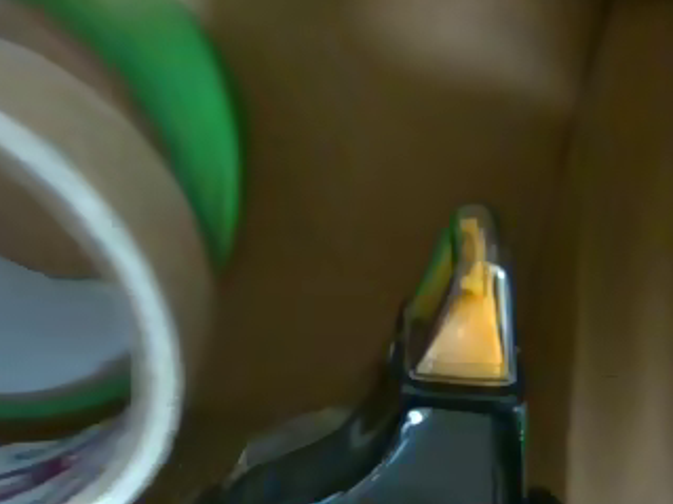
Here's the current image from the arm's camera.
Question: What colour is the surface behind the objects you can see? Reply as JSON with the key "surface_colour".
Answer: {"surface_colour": "brown"}

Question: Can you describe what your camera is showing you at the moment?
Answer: I see a blurry close-up of a brown surface with a raised brown side on the right. On the left are overlapping rings that look like rolls of tape, one green and one tan with a pale inner rim. Near the bottom is a glossy black object with an orange tip under a clear cover.

Question: whether the spot at pixel (95, 146) is farther from the viewer than the spot at pixel (266, 76)
Answer: No.

Question: Estimate depth: the spot at pixel (482, 384). (Unit: inches) Tell me briefly.
Answer: The depth is 2.9 inches.

Question: Of the point near (446, 481) and the spot at pixel (431, 119), is the latter farther from the camera?
Answer: Yes.

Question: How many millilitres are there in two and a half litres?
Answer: 2,500 millilitres

Question: what depth is the spot at pixel (336, 258) at
(Unit: inches) Tell me briefly.
Answer: I'd say 7.0 inches.

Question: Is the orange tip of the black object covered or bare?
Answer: Covered by clear plastic

